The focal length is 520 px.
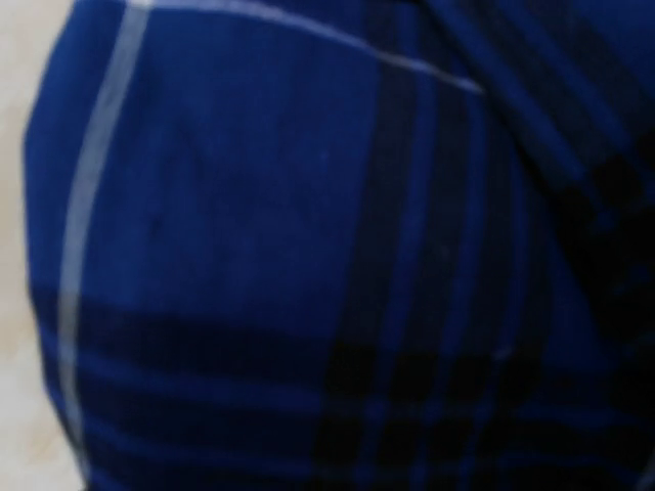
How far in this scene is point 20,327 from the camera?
0.131m

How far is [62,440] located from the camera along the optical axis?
12.4 cm

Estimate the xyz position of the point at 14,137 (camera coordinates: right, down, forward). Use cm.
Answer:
(-9.2, -3.3, 14.1)

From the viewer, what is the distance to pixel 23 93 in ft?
0.470

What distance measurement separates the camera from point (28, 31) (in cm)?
14.7

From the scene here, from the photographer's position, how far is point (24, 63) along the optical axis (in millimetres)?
145

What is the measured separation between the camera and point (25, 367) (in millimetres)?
129

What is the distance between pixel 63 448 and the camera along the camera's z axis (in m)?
0.123

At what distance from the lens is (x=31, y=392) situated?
128mm

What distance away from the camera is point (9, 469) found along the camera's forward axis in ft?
0.415

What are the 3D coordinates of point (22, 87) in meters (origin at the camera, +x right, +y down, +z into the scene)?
(-0.092, -0.049, 0.144)

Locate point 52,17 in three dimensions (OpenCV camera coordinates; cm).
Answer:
(-8.5, -7.2, 14.5)
